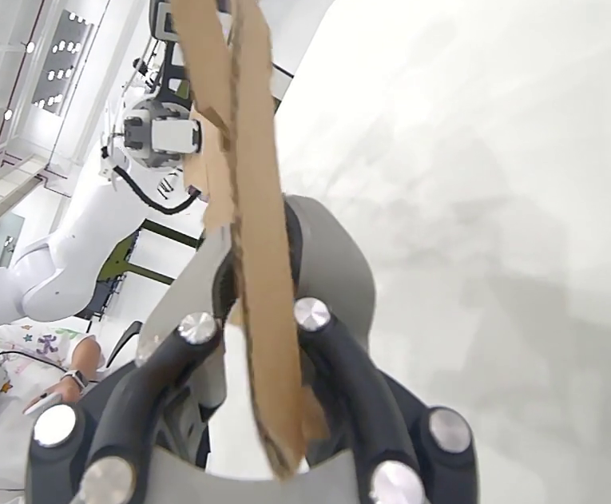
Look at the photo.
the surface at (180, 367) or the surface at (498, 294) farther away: the surface at (498, 294)
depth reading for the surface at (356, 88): 441 mm
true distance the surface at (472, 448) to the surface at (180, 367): 57 mm
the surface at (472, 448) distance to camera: 72 mm
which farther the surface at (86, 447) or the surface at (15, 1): the surface at (15, 1)
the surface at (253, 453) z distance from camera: 394 mm
